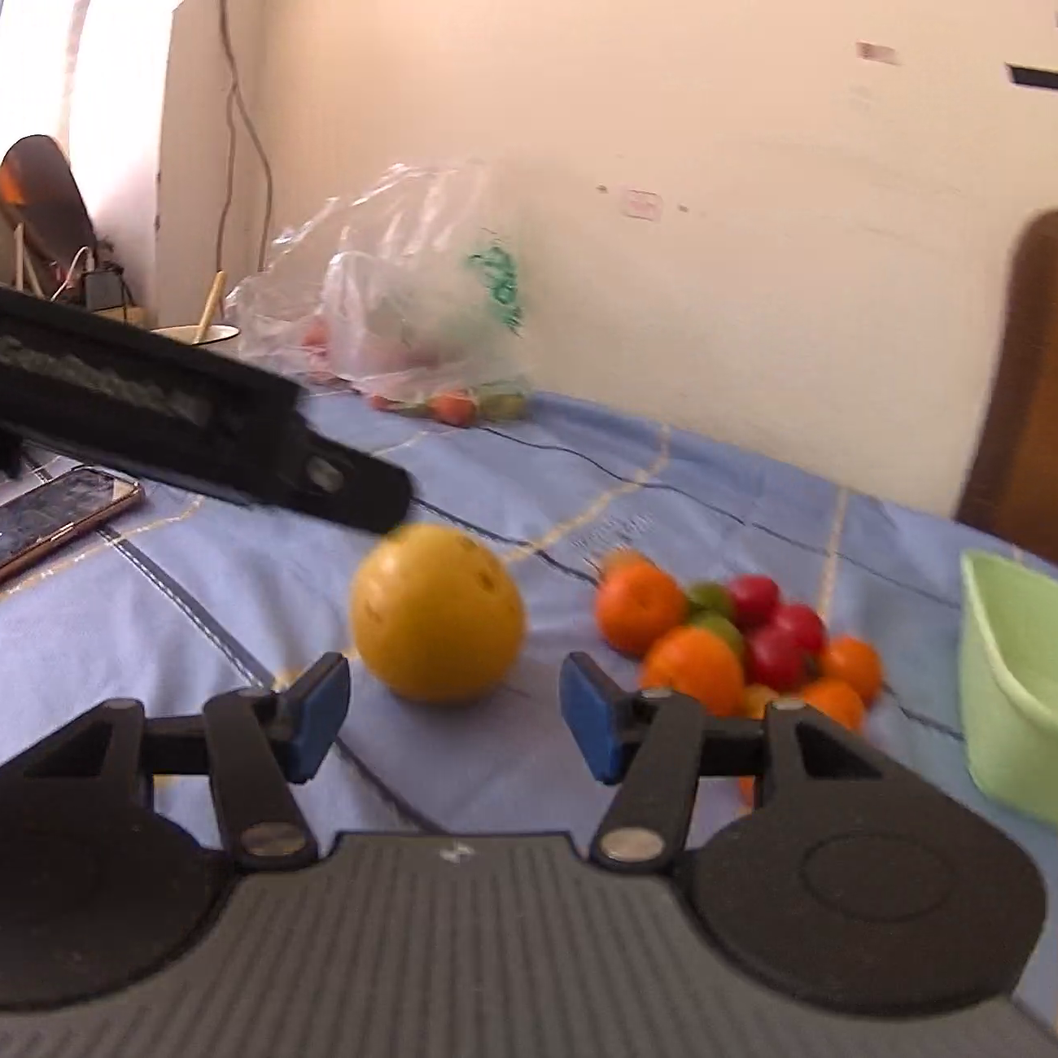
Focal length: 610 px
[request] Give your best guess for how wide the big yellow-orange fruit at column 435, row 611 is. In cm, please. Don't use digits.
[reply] six centimetres
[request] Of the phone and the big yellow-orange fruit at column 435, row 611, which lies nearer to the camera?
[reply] the big yellow-orange fruit
